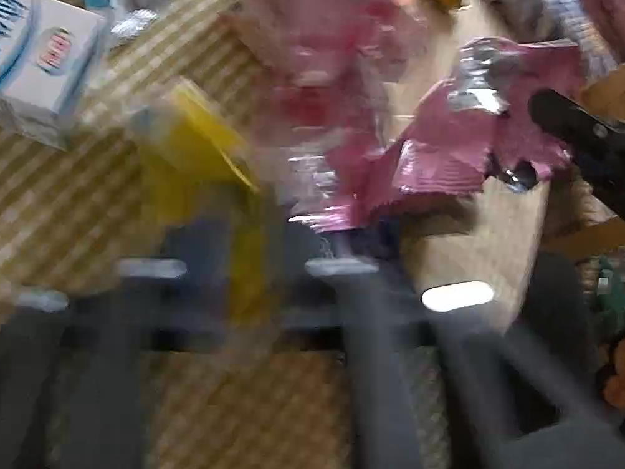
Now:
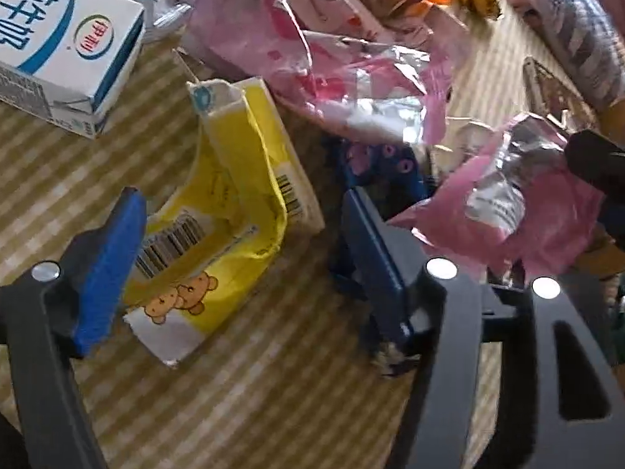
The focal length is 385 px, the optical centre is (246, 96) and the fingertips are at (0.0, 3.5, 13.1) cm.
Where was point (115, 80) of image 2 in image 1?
[75, 91]
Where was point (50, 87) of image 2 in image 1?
[15, 102]
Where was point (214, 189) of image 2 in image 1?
[174, 196]
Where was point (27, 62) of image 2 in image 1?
out of view
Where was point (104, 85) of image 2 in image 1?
[65, 98]
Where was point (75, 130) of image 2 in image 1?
[40, 140]
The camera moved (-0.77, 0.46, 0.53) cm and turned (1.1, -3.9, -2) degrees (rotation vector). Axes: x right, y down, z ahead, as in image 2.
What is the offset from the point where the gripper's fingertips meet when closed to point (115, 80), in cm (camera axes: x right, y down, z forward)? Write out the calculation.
Match in image 1: (75, 91)
Lens distortion: small
Corrected for the turn = (75, 91) rotated by (-1.1, 3.9, 2) degrees = (106, 93)
Shift in y = 93 - 80 = 13 px
Pixels from centre = 93 - 96 = -3 px
Depth = (focal length * move down - pixels from centre * move ahead) / shift = (385 * 0.46 - (-3) * 0.53) / 13 = (177.1 - (-1.59)) / 13 = 178.69 / 13 = 13.7 cm
Right of the camera ~ -4.9 cm
Down from the camera ~ -0.6 cm
Offset = (right, down, depth) - fingertips = (-4.9, -0.6, 13.7) - (0.0, 3.5, 13.1) = (-4.9, -4.1, 0.6) cm
Between the fingers? no
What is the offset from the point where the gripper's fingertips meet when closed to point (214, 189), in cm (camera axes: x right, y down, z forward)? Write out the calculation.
Match in image 1: (174, 196)
Lens distortion: too large to triangulate
Estimated depth ~ 13.4 cm
Right of the camera = (x - centre x) * depth / focal length = (214 - 246) * 13.4 / 385 = -1.1 cm
Down from the camera = (y - centre y) * depth / focal length = (189 - 96) * 13.4 / 385 = 3.2 cm
Offset = (right, down, depth) - fingertips = (-1.1, 3.2, 13.4) - (0.0, 3.5, 13.1) = (-1.1, -0.3, 0.3) cm
Between the fingers? yes
